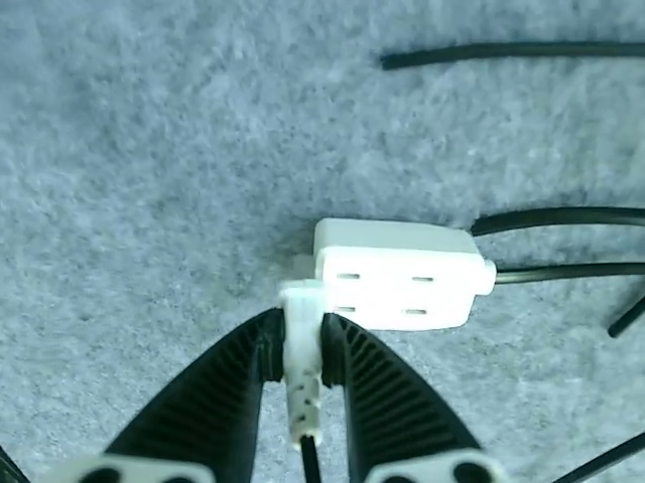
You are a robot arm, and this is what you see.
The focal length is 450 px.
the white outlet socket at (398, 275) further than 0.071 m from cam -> yes
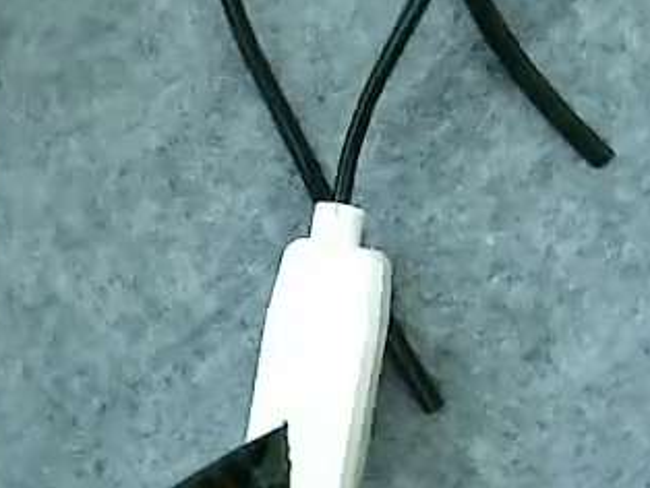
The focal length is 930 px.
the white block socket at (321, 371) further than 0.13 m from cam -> yes
